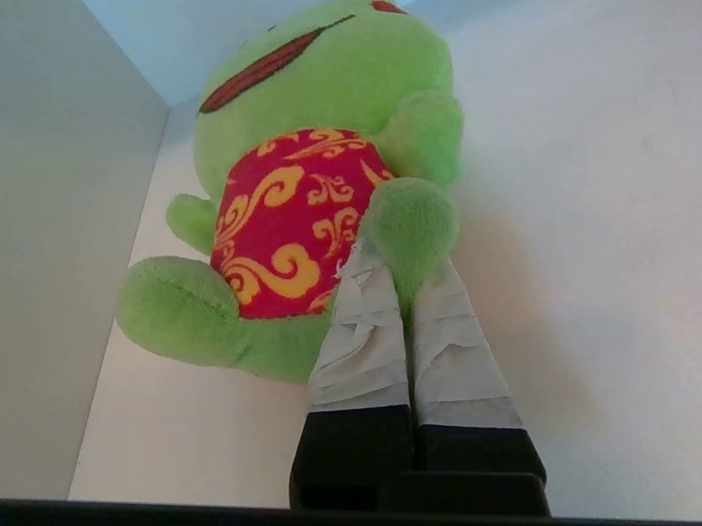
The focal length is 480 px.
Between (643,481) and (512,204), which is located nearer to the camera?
(643,481)

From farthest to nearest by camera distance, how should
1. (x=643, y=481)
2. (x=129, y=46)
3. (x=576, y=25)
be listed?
(x=129, y=46), (x=576, y=25), (x=643, y=481)

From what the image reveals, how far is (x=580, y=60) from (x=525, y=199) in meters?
0.084

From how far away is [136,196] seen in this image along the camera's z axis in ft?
0.959

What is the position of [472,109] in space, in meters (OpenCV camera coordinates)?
(0.059, -0.075, 0.232)

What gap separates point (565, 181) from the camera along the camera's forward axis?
186 mm

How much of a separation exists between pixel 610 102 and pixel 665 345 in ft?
0.360

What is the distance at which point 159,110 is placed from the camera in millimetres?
333

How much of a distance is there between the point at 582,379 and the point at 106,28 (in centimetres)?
33.2

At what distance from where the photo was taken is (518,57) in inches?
9.39

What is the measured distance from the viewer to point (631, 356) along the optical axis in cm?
14.1

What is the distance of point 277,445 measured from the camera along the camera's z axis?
0.174 meters

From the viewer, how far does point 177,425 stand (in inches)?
7.55

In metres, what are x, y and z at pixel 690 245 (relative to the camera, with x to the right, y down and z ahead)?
(0.109, -0.006, 0.152)

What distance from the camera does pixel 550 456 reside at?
0.135m

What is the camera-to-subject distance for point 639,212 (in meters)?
0.165

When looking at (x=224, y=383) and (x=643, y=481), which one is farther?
(x=224, y=383)

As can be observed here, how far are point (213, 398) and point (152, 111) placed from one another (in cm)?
22.2

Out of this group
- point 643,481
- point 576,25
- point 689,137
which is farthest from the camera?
point 576,25

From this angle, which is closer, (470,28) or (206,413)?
(206,413)

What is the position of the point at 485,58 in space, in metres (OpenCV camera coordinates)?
(0.070, -0.108, 0.250)

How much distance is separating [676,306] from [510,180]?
79 millimetres

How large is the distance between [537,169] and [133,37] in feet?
0.884
